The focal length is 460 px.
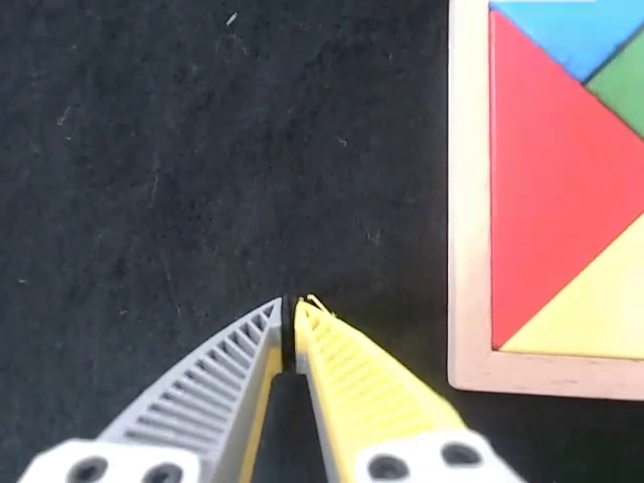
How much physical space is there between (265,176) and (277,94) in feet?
0.086

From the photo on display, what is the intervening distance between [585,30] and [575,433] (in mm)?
114

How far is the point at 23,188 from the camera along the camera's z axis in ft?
0.488

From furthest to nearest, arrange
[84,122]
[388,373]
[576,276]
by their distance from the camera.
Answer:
[84,122] → [576,276] → [388,373]

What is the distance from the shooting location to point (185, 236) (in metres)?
0.142

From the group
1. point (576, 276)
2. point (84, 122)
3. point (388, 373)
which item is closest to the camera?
point (388, 373)

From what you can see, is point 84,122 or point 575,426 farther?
point 84,122

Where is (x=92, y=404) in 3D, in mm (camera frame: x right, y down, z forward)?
(-67, 52, 141)

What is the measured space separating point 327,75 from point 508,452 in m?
0.121

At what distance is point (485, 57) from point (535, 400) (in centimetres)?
9.9

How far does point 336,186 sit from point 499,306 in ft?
0.189

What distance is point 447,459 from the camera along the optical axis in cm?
7.3

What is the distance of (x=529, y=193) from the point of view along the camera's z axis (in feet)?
0.422

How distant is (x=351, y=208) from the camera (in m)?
0.138

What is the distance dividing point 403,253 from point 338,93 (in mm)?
53

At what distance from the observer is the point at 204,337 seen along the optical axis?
0.139 m

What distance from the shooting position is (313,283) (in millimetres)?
138

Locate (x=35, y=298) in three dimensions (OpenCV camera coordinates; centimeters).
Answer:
(-8.7, 2.0, 14.5)

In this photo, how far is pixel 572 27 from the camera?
0.431 feet

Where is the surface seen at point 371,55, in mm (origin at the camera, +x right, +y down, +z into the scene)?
(19, -55, 141)

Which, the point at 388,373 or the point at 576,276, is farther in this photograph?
the point at 576,276

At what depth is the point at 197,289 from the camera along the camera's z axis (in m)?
0.140

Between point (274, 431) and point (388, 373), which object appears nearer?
point (388, 373)
